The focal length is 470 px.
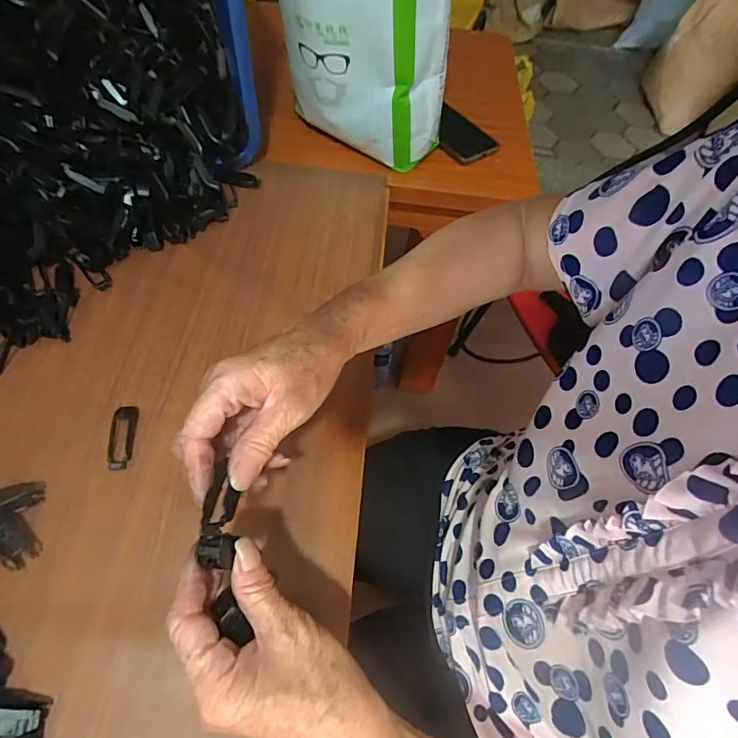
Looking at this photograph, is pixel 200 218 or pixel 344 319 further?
pixel 200 218

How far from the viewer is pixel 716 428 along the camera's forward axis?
0.745 ft

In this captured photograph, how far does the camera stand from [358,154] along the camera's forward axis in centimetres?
65.7

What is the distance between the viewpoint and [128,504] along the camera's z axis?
374 mm

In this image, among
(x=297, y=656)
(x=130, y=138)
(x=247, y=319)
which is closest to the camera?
(x=297, y=656)

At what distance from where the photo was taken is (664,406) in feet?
0.860

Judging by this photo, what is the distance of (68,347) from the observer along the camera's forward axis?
0.446m

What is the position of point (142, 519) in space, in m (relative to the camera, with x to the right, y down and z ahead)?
(-0.177, 0.118, 0.368)

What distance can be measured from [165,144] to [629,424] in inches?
21.97

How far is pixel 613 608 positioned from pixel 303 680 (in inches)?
6.50

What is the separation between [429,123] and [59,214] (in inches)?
17.85

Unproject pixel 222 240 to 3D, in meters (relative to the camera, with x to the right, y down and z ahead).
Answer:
(-0.165, -0.145, 0.532)

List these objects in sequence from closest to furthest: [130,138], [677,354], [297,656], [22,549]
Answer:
[297,656] → [677,354] → [22,549] → [130,138]

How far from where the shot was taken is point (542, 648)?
313 millimetres

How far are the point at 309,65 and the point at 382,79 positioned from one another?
0.312ft

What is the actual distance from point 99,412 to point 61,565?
12.7 centimetres

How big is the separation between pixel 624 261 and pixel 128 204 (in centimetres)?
46.9

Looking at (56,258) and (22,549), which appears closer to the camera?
(22,549)

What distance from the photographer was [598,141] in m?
2.247

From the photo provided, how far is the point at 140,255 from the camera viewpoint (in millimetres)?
514

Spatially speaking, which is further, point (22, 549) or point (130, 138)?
point (130, 138)

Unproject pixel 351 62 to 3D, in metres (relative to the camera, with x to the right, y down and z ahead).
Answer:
(-0.021, -0.360, 0.553)

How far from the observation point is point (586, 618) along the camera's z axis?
0.272 m
